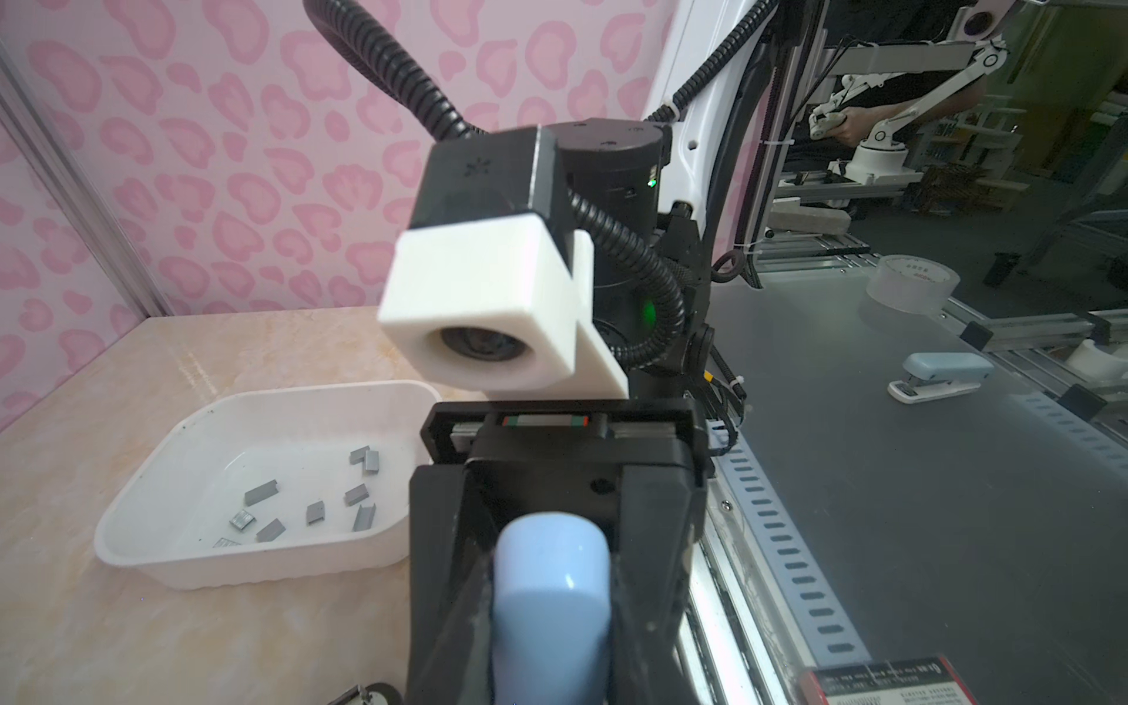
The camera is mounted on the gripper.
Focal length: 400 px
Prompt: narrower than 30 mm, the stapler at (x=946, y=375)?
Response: no

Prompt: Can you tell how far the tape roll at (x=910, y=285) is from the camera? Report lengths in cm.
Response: 59.0 cm

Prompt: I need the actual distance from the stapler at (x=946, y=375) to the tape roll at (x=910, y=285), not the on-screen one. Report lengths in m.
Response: 0.215 m

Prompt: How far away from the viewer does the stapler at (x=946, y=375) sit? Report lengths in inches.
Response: 17.3 in

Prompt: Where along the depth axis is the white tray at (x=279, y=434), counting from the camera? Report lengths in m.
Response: 0.419 m

